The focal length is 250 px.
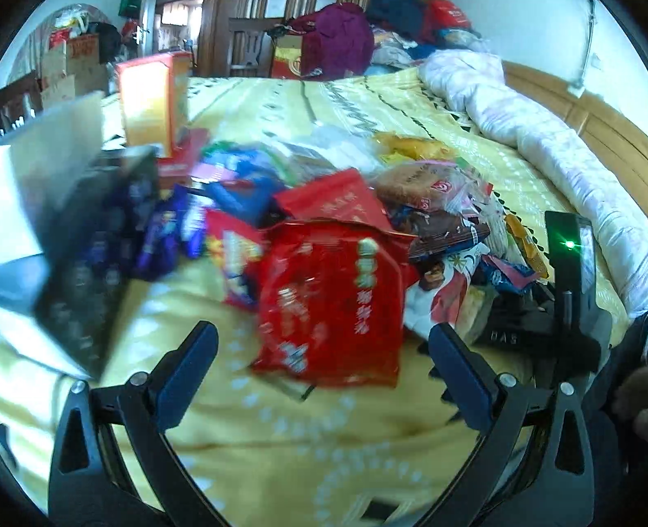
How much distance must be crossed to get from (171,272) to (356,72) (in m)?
1.651

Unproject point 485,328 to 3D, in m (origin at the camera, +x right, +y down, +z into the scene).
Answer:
(0.108, 0.044, 0.139)

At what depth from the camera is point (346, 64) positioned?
3.891 feet

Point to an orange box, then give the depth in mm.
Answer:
(152, 103), 192 mm

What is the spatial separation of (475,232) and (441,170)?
72 millimetres

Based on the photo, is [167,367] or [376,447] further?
[376,447]

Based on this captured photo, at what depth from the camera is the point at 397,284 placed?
0.370ft

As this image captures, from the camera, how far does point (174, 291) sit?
0.502ft

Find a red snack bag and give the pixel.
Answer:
(332, 300)

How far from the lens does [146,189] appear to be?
0.172 meters

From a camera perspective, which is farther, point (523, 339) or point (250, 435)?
point (523, 339)

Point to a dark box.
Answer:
[91, 259]

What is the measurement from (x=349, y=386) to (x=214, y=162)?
18.7 centimetres

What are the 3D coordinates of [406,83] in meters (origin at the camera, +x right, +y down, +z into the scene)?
(0.424, -0.908, 0.989)

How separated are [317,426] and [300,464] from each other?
24 mm

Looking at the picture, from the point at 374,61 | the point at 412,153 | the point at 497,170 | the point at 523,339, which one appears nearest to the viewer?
the point at 523,339

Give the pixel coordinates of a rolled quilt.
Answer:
(528,132)

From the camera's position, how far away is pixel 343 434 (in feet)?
0.360

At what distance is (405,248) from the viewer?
0.114 metres

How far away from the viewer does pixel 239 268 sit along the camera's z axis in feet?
0.397

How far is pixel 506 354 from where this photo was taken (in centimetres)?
14.8

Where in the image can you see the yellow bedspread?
[283,439]
